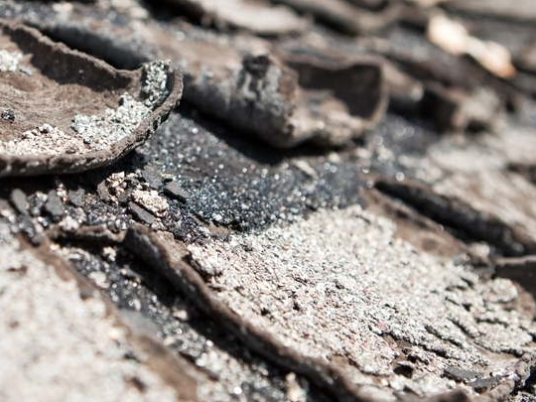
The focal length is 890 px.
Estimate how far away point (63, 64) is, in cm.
40.2
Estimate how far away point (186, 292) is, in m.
0.320
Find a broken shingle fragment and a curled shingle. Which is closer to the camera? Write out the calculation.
Broken shingle fragment: at (370, 319), depth ~ 34.4 cm
Curled shingle: at (249, 79), depth ~ 42.7 cm
Depths: 34.4 < 42.7
Closer: broken shingle fragment
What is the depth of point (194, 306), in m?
0.318
